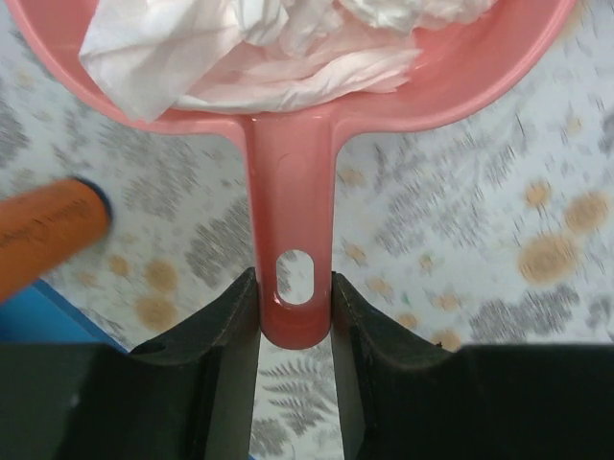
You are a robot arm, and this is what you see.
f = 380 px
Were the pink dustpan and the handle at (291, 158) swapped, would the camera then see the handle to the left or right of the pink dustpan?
right
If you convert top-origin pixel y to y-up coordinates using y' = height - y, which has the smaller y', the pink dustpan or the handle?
the handle
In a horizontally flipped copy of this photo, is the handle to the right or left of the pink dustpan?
right
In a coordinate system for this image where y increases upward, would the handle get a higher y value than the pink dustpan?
no
